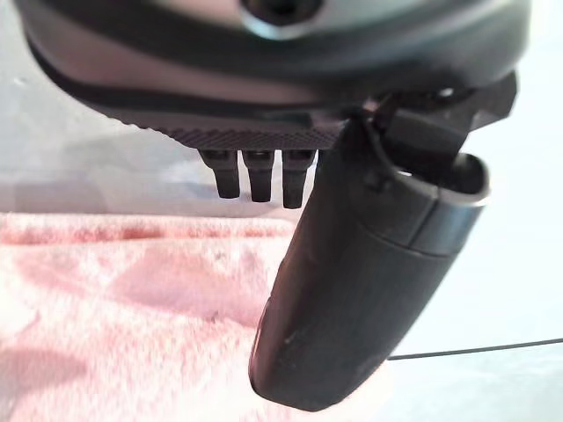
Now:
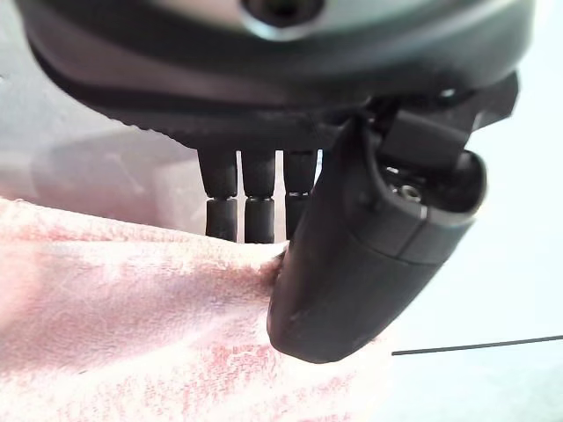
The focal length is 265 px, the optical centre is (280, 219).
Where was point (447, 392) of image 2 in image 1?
[455, 340]
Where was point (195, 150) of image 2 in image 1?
on the gripper
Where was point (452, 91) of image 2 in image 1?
on the gripper
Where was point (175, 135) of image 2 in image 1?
on the gripper
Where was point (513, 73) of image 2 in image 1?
on the gripper
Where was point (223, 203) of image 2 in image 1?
moved
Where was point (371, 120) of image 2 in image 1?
on the gripper
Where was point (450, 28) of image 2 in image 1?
on the gripper
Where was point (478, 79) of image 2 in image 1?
on the gripper
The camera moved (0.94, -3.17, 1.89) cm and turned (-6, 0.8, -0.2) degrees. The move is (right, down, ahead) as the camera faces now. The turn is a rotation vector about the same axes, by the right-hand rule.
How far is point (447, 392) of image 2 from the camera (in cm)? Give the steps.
In image 1: (455, 340)
Lens distortion: small
Corrected for the turn = (455, 340) rotated by (6, -0.8, 0.2) degrees = (442, 308)
Shift in y = 308 - 392 = -84 px
Pixels from centre = 308 - 219 = 89 px
Depth = (focal length · move down - pixels from centre · move ahead) / shift = (265 · (-3.17) - 89 · 1.89) / (-84) = (-840.05 - 168.21) / (-84) = -1008.26 / (-84) = 12.0 cm
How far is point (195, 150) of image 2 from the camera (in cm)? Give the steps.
In image 1: it moves with the camera, so can't triangulate
Depth ≈ 5.1 cm
